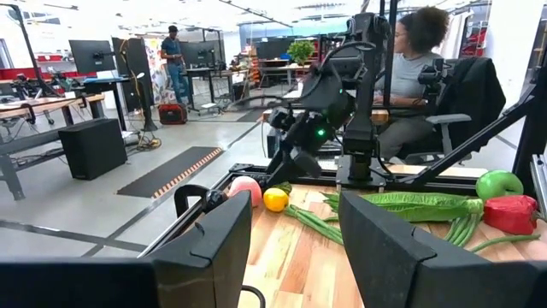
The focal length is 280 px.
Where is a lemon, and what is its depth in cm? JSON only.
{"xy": [275, 199], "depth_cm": 62.5}
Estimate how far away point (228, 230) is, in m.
0.071
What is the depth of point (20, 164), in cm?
273.5
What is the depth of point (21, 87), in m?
3.335
